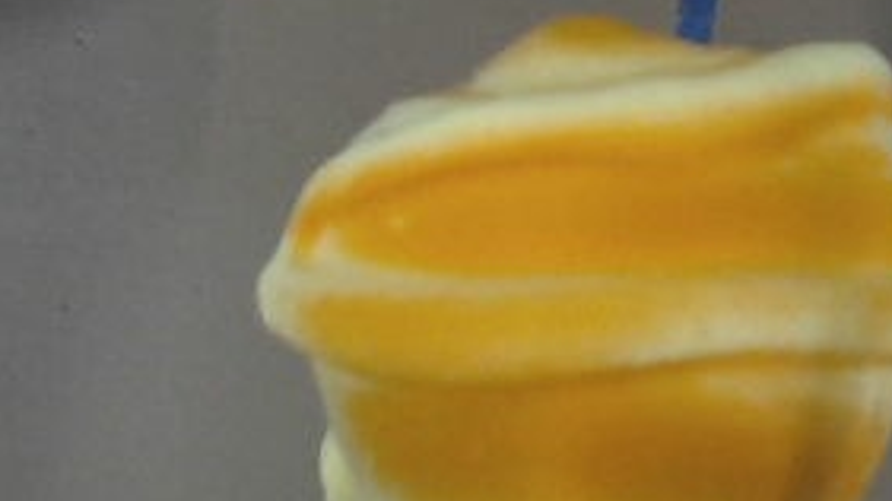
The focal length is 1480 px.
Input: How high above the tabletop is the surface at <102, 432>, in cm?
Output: about 0.0 cm
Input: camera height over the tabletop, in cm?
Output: about 39.3 cm
